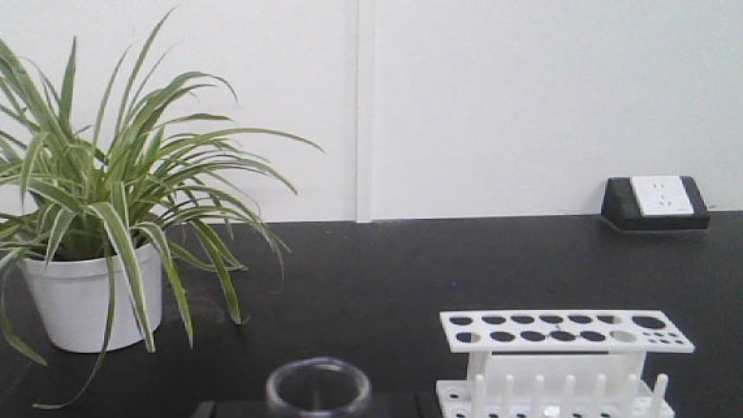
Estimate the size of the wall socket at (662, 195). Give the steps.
Physical size ≈ 8.6 cm
Edges: (635, 195), (687, 195)
Size in the image = 687 - 635 = 52 px
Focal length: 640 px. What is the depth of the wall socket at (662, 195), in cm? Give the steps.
Distance = focal length · physical size / size in the image = 640 · 8.6 / 52 = 105.8 cm
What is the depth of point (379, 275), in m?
0.947
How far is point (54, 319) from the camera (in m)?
0.752
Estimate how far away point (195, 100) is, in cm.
106.6
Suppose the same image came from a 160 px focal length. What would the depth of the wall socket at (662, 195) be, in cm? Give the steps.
Distance = focal length · physical size / size in the image = 160 · 8.6 / 52 = 26.5 cm
